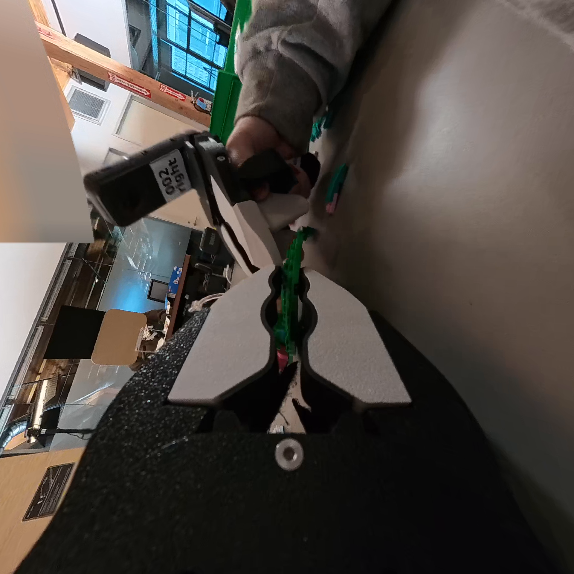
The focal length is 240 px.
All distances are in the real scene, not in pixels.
range the spot at 90,496 to the spot at 332,261 = 0.172m
the spot at 114,345 behind the spot at 532,318 (depth) = 1.427m
the spot at 90,496 camera depth = 0.047m
the spot at 332,261 observed depth = 0.189m
farther one between the spot at 388,317 and the spot at 454,353 = The spot at 388,317
the spot at 400,221 depth from viewpoint = 0.134m
